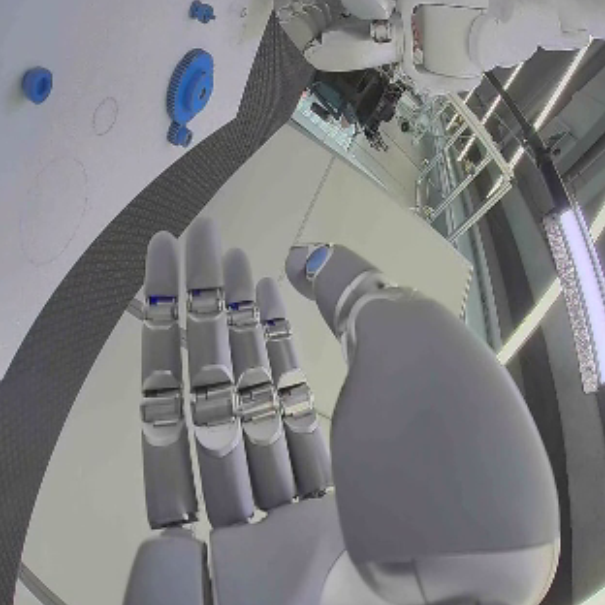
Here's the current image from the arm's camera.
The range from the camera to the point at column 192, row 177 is 35.9 centimeters.
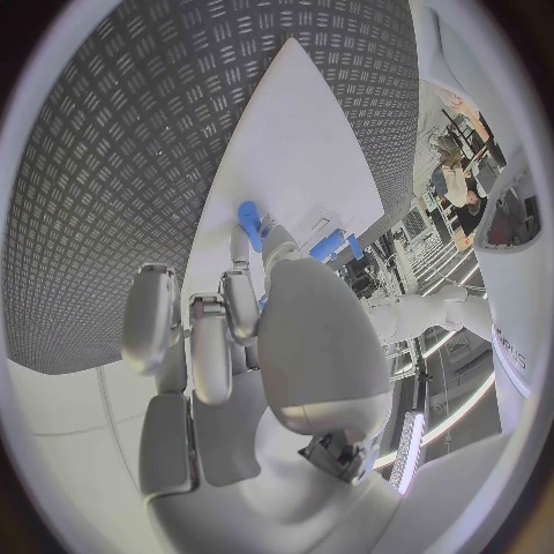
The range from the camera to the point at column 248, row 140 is 7.2 centimeters.
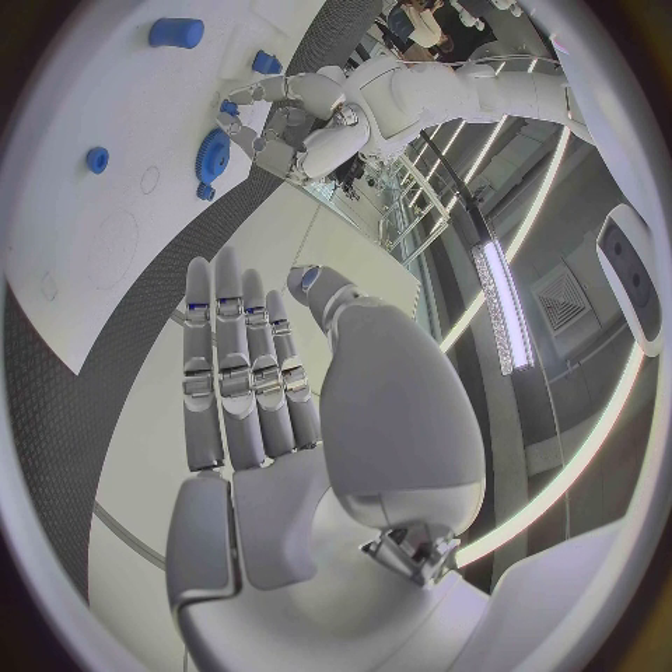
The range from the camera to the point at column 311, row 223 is 89.9 centimeters.
